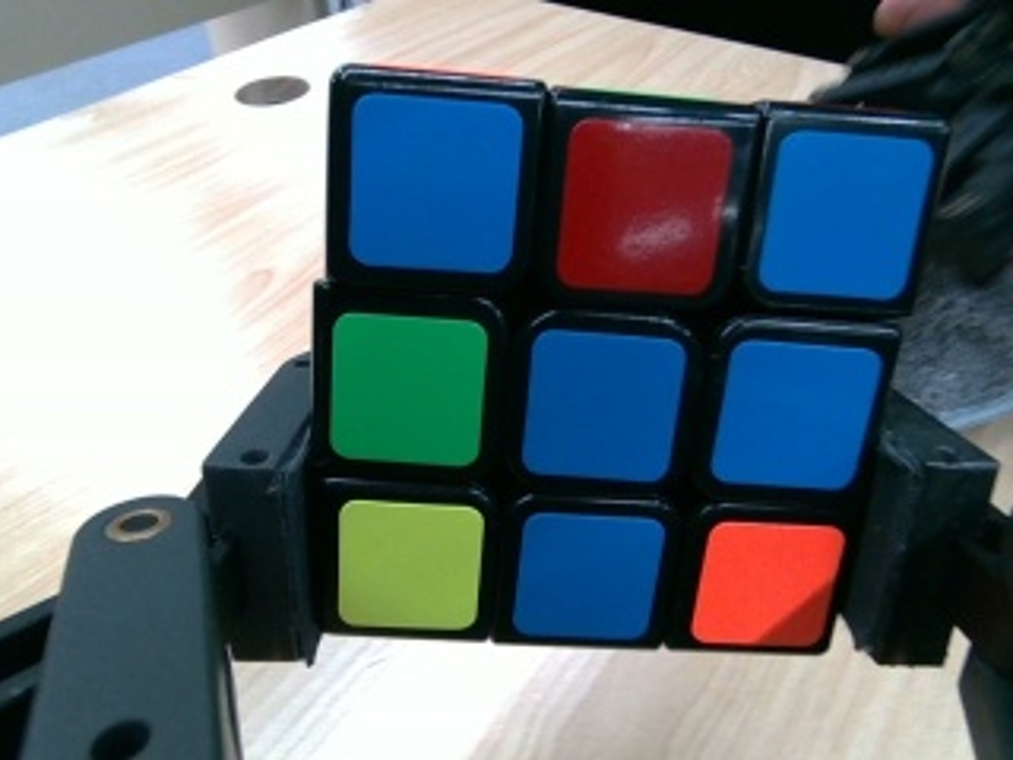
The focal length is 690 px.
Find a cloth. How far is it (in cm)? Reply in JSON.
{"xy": [973, 340], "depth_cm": 24.1}
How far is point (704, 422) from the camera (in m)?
0.077
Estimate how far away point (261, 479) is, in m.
0.073
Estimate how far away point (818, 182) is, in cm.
7.0
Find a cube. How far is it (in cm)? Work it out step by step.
Position in the image: (618, 372)
Edge pixels: (526, 399), (677, 412)
Size in pixels = √((677 − 526)² + (412 − 399)²) = 152 px
Real size ≈ 1.7 cm
Distance = focal length × real size ÷ size in pixels = 690 × 1.7 ÷ 152 = 7.7 cm
